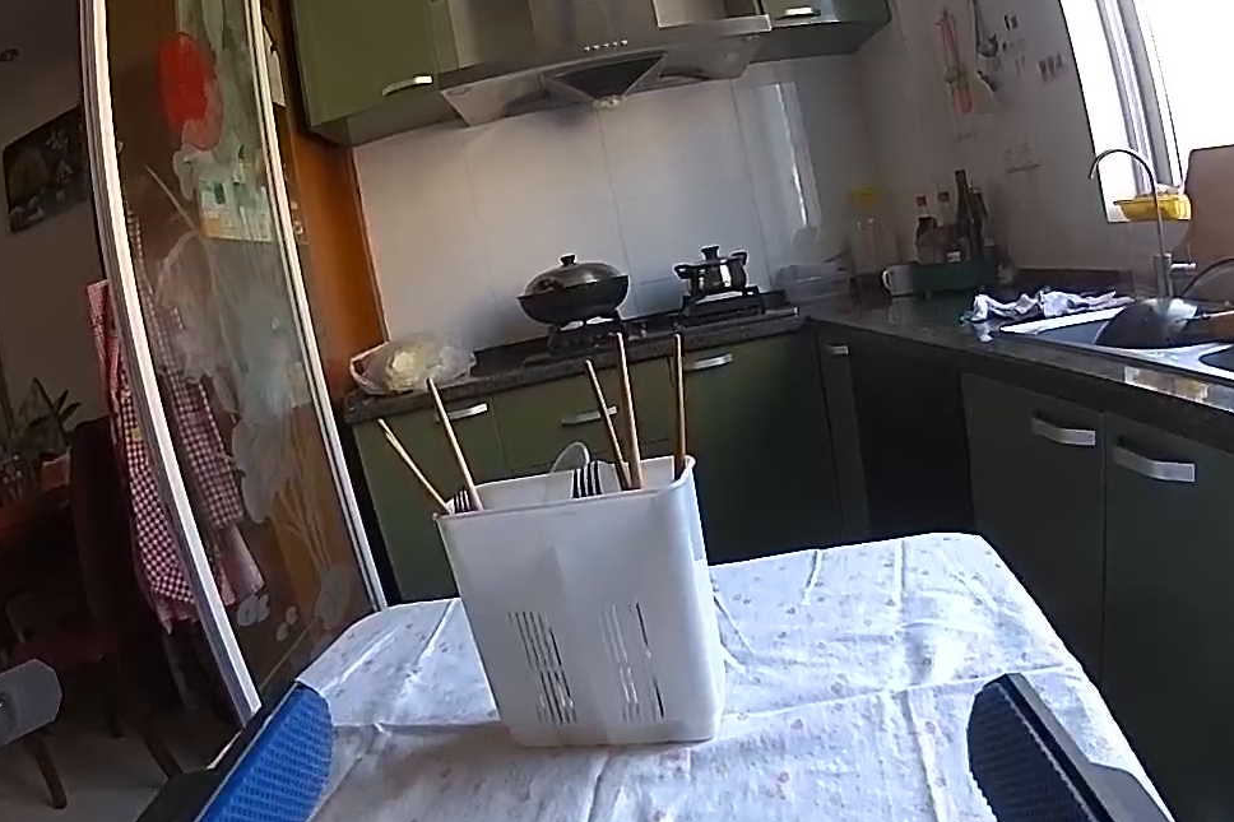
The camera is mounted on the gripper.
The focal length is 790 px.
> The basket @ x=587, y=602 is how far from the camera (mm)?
422 mm
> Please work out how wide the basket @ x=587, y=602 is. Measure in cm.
14.0 cm
